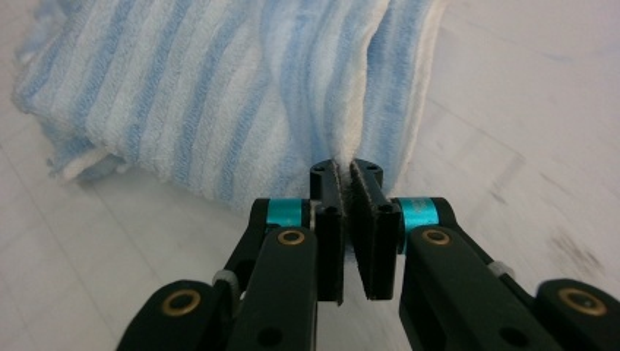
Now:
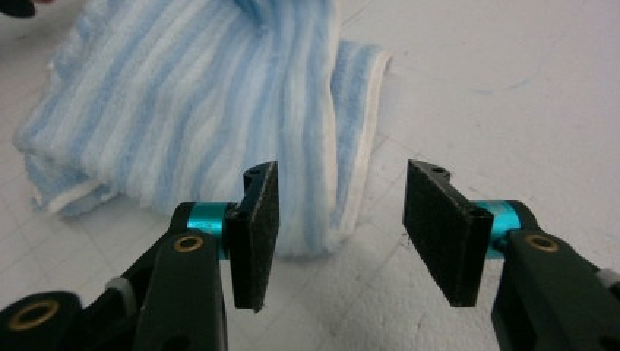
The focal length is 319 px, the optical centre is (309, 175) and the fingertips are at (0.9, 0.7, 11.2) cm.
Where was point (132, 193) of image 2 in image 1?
[147, 168]
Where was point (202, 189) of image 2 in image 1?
[237, 171]
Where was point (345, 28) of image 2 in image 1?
out of view
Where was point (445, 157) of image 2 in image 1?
[512, 135]
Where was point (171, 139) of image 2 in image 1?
[188, 102]
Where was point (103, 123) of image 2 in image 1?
[108, 81]
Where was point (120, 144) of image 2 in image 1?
[128, 107]
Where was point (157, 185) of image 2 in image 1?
[174, 160]
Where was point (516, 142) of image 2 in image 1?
[603, 124]
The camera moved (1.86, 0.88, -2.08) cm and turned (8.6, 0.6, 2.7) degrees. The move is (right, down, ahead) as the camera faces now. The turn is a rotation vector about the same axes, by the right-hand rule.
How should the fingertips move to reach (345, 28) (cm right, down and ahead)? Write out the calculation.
Same point in image 1: out of view, so can't triangulate
Depth ≈ 24.1 cm
Right of the camera = (x - centre x) · depth / focal length = (345 - 309) · 24.1 / 319 = 2.7 cm
Down from the camera = (y - centre y) · depth / focal length = (28 - 175) · 24.1 / 319 = -11.1 cm
Offset = (right, down, depth) - fingertips = (2.7, -11.1, 24.1) - (0.9, 0.7, 11.2) = (1.8, -11.8, 12.9) cm
Between the fingers? no
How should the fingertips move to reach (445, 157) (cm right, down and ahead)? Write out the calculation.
Same point in image 1: (512, 135)
Lens distortion: small
Corrected for the turn = (512, 135) rotated by (-8.6, -0.6, -2.7) degrees = (504, 174)
Parallax in x = 504 - 445 = 59 px
Pixels from centre = 504 - 309 = 195 px
Depth = (focal length · move right - pixels from centre · move ahead) / parallax = (319 · 1.86 - 195 · (-2.08)) / 59 = (593.34 - (-405.6)) / 59 = 998.94 / 59 = 16.9 cm
Right of the camera = (x - centre x) · depth / focal length = (445 - 309) · 16.9 / 319 = 7.2 cm
Down from the camera = (y - centre y) · depth / focal length = (157 - 175) · 16.9 / 319 = -1.0 cm
Offset = (right, down, depth) - fingertips = (7.2, -1.0, 16.9) - (0.9, 0.7, 11.2) = (6.3, -1.7, 5.7) cm
Between the fingers? no
